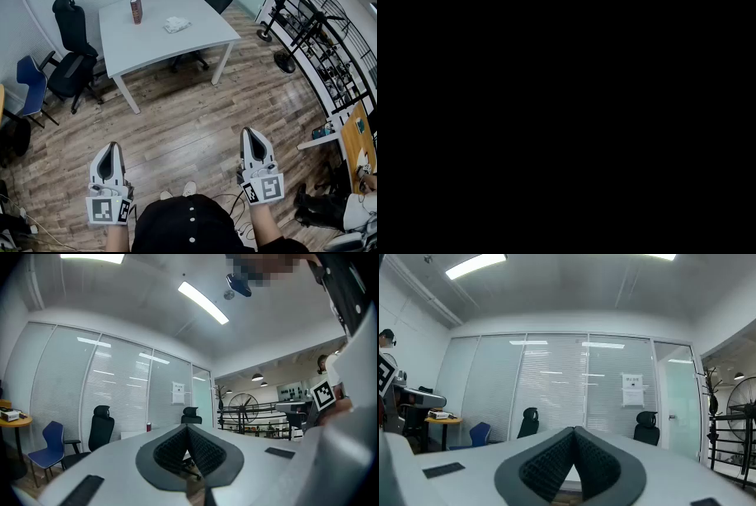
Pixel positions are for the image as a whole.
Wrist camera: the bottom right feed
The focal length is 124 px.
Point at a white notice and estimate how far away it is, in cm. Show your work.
Location: (632, 391)
Edge pixels: (632, 374), (633, 405)
Apparent span = √((633 - 632)² + (405 - 374)²) = 31 px
Actual span ≈ 44.1 cm
Distance from the camera = focal length × actual span / apparent span = 124 × 44.1 / 31 = 176.4 cm
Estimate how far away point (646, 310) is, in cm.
207.4
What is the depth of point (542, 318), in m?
2.157
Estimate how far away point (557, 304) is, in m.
2.227
